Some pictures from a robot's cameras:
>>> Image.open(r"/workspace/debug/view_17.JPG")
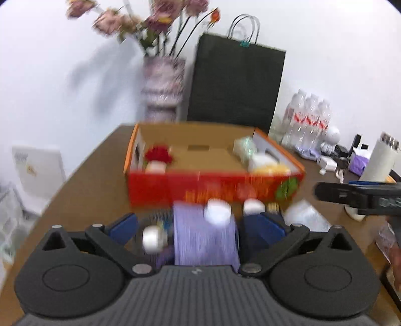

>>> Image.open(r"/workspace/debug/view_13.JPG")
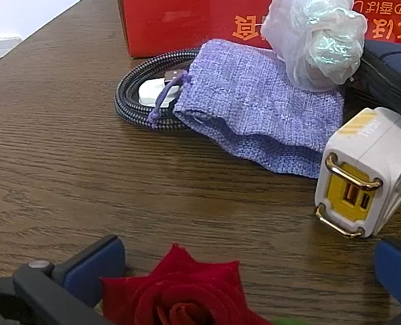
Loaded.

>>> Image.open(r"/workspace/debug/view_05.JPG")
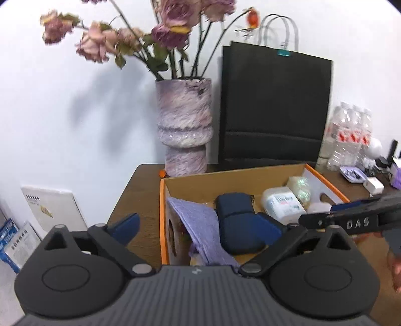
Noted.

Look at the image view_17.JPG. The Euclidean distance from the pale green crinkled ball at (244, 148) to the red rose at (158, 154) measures 204 millimeters.
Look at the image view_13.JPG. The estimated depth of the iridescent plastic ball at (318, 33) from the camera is 175 millimeters.
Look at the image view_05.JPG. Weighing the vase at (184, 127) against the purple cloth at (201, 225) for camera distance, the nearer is the purple cloth.
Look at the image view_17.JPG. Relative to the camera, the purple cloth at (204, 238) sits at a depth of 210 millimeters.
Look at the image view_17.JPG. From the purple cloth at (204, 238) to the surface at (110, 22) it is 442 millimeters.
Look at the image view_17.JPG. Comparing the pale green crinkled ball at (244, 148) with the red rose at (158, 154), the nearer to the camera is the red rose.
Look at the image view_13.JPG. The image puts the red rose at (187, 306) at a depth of 103 millimeters.
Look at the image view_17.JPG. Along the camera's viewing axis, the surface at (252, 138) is 505 millimeters out.
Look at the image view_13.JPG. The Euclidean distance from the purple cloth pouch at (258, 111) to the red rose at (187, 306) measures 109 millimeters.
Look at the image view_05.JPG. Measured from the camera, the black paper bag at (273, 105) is 362 millimeters away.
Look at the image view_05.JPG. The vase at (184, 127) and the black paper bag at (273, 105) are 195 millimeters apart.
